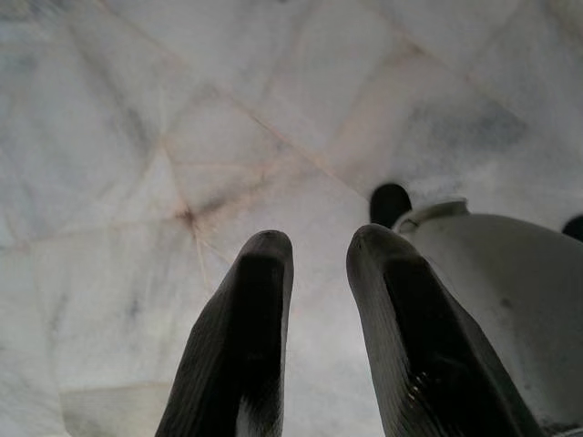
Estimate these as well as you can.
Prompt: From where the camera sits, does the surface at 326,85 lie nearer than the surface at 129,335?
Response: Yep.

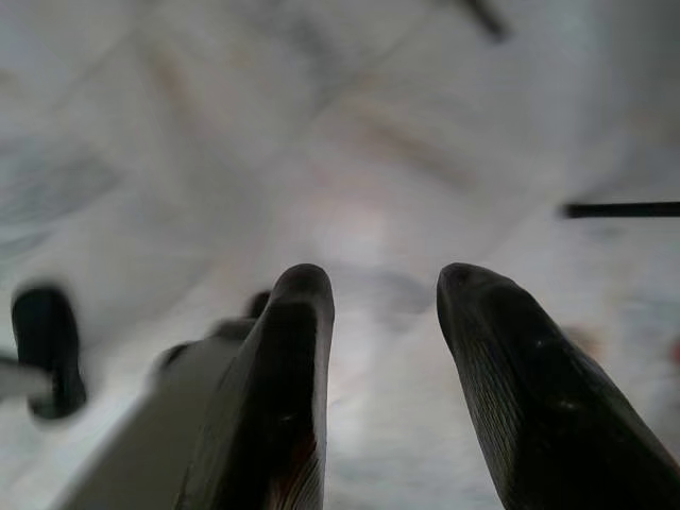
Prompt: From where the camera sits, does the surface at 57,452 lie nearer than the surface at 633,94?
Response: Yep.

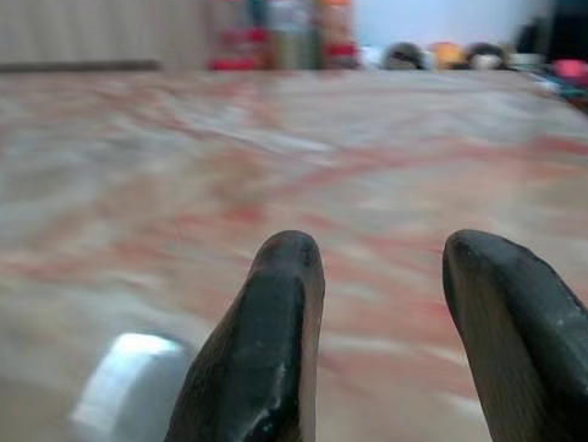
Prompt: From where the camera sits, does the surface at 165,66 lie nearer than the surface at 44,266?
Response: Nope.

